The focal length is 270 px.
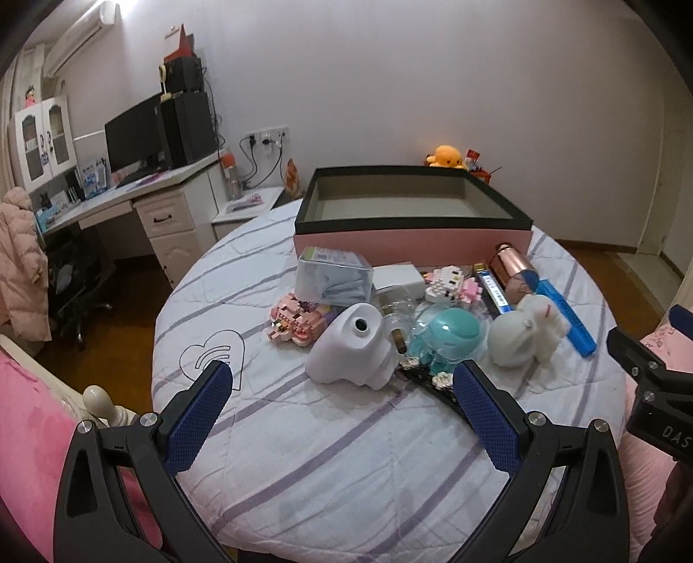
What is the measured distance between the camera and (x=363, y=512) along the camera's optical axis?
4.22 inches

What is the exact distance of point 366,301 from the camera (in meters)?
0.210

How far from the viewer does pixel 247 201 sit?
1198 mm

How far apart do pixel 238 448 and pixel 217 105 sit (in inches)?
62.17

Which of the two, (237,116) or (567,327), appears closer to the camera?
(567,327)

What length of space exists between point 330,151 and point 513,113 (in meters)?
1.130

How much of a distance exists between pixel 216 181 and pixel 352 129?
75.0cm

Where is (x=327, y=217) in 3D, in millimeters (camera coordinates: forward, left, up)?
(392, 19, 101)

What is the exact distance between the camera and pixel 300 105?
3.765 ft

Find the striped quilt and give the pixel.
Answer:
(346, 455)

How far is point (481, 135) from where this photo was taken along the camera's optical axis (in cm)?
119.1

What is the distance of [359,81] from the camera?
1.063 meters

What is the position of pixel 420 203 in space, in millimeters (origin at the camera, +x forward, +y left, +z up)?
(422, -135, 137)

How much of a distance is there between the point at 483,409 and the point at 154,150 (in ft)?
5.493

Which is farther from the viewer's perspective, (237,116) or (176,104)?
(237,116)

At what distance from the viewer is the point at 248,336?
0.219 meters

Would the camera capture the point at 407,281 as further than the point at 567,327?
Yes

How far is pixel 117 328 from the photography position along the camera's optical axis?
3.996ft
